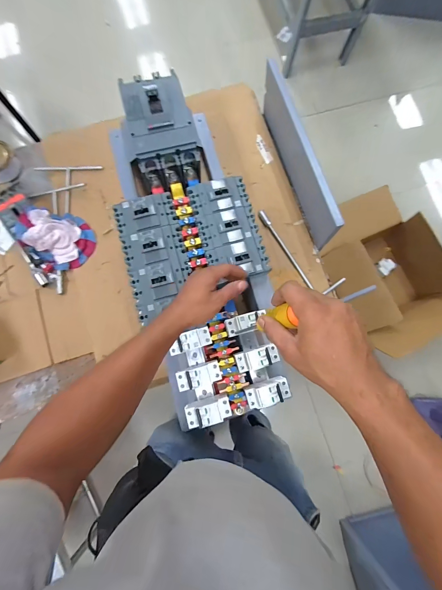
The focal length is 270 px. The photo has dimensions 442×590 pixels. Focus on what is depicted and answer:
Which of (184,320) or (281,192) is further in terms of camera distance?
(281,192)

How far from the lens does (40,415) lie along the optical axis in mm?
308

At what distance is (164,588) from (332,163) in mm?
2055

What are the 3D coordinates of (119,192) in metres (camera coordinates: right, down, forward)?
(-0.283, -0.286, 0.756)

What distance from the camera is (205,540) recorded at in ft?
0.89

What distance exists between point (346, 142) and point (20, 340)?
1.96m

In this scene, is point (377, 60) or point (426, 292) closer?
point (426, 292)

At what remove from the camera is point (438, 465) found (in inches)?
8.78

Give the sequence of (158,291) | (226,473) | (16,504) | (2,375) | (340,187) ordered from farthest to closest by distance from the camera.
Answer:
(340,187), (2,375), (158,291), (226,473), (16,504)

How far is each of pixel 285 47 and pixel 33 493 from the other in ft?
7.96

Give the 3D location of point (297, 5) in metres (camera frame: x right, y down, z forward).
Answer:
(0.402, -1.525, 1.425)

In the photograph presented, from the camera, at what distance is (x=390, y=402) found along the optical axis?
9.71 inches

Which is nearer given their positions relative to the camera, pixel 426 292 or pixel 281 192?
pixel 281 192

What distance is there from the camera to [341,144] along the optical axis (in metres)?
1.70

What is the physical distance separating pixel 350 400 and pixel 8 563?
0.30 meters

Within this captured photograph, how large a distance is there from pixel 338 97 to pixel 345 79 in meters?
0.12

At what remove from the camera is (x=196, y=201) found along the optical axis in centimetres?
58.6

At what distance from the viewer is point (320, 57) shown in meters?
1.78

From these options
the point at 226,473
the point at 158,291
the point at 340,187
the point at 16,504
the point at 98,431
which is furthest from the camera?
the point at 340,187

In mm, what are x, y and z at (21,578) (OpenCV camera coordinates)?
(-146, 208, 198)

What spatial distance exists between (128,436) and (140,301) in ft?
2.46

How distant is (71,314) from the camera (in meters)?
0.69

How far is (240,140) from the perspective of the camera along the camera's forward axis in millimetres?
805
